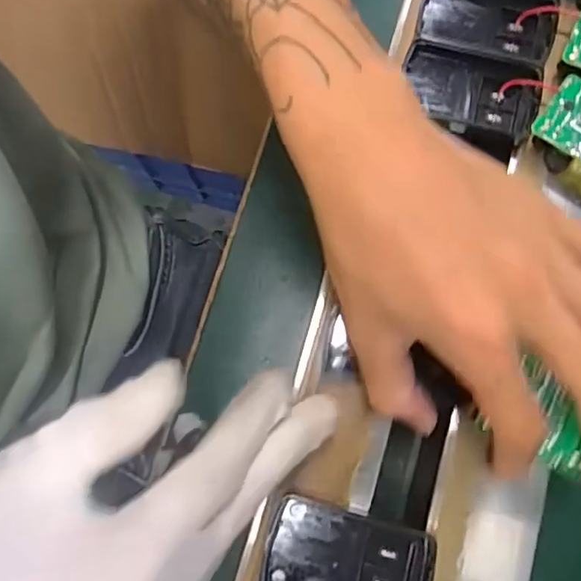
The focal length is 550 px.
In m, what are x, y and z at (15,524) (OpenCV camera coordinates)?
(-0.084, 0.072, 0.177)

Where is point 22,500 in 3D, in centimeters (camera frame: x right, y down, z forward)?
(-8.3, 6.5, 18.1)

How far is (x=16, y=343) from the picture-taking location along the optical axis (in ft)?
1.053

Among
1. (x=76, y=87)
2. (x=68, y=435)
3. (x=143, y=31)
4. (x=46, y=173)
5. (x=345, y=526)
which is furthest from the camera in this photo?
(x=76, y=87)

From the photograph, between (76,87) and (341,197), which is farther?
(76,87)

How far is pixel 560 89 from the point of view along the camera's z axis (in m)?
0.258

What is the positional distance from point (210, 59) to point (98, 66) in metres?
0.101

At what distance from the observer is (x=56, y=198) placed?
382 mm

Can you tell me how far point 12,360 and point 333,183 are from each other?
22.5 centimetres

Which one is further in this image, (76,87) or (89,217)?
(76,87)

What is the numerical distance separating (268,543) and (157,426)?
0.086m

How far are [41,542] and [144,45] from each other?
1.314 ft

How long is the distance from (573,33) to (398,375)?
19.4cm

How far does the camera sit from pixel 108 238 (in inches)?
16.39

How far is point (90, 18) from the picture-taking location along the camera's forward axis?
1.452ft

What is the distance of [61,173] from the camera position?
378mm

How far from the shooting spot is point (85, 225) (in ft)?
1.292

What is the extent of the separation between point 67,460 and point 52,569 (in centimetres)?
3.2

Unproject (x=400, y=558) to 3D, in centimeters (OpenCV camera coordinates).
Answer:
(4.9, 11.7, 24.2)

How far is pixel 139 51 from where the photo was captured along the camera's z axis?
0.468 meters

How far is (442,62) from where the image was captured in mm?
282

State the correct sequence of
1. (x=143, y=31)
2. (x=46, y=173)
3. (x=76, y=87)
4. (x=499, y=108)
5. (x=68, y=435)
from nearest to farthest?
(x=68, y=435) < (x=499, y=108) < (x=46, y=173) < (x=143, y=31) < (x=76, y=87)

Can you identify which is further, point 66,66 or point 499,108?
point 66,66
